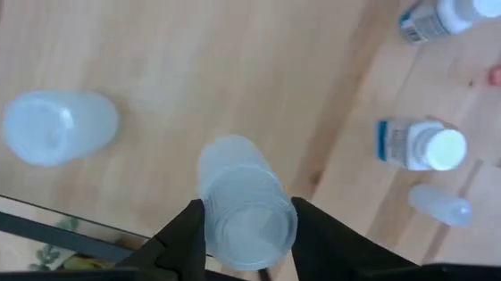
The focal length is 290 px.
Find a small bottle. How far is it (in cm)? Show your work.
Pixel: (421, 146)
Opposite edges: (420, 170), (423, 121)
Apparent size = sqrt((423 - 420)^2 + (170 - 121)^2) = 49 px
True size ≈ 4.8 cm
Depth = focal length * true size / apparent size = 290 * 4.8 / 49 = 28.4 cm
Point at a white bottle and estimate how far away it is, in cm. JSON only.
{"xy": [436, 19], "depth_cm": 27.0}
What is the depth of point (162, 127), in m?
0.181
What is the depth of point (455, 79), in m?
0.334
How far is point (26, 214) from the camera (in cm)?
19.0
